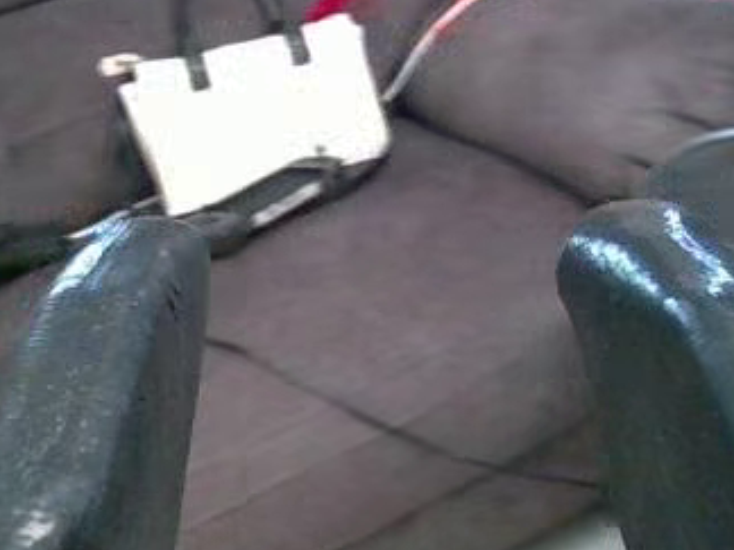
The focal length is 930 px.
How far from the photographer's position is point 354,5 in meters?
1.183

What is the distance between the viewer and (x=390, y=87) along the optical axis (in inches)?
48.68

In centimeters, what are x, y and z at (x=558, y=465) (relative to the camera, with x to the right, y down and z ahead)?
(19.6, 19.5, 97.8)

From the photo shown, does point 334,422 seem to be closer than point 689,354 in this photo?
No

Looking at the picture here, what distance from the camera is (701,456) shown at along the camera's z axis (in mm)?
72

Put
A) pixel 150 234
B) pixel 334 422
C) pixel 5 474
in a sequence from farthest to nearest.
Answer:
pixel 334 422 > pixel 150 234 > pixel 5 474

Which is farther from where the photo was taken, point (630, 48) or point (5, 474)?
point (630, 48)

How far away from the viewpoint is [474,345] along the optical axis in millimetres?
867

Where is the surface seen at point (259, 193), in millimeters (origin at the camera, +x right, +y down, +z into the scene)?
(-118, -89, 982)

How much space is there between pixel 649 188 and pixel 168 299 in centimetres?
75.2

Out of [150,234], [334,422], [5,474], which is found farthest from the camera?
[334,422]

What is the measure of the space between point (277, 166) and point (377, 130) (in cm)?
13.1

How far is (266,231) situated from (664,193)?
405mm

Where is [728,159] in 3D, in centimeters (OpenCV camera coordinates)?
(27.4, -8.9, 70.6)

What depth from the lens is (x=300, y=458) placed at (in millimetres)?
835

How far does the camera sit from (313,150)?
3.486ft

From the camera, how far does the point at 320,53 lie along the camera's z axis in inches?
43.10

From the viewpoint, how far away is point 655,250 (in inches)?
3.44

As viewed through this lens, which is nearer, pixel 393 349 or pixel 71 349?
pixel 71 349

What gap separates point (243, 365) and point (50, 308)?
0.784m

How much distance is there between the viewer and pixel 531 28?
104.8 centimetres

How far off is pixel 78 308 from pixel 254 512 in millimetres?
791

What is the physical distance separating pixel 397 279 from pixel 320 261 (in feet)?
0.269
